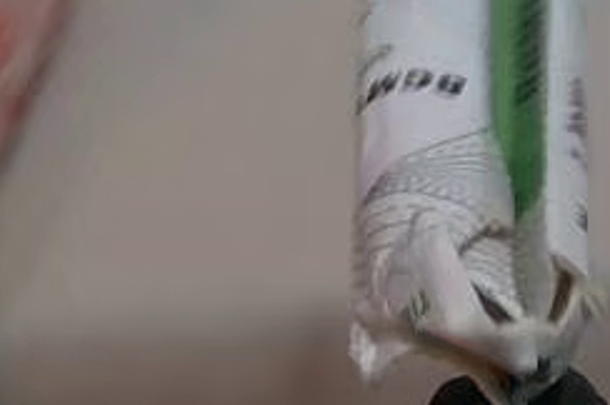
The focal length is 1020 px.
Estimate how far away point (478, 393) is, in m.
0.095
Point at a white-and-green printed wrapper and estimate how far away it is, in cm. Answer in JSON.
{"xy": [473, 121], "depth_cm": 12.3}
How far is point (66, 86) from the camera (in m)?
0.533
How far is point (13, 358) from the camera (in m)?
0.461
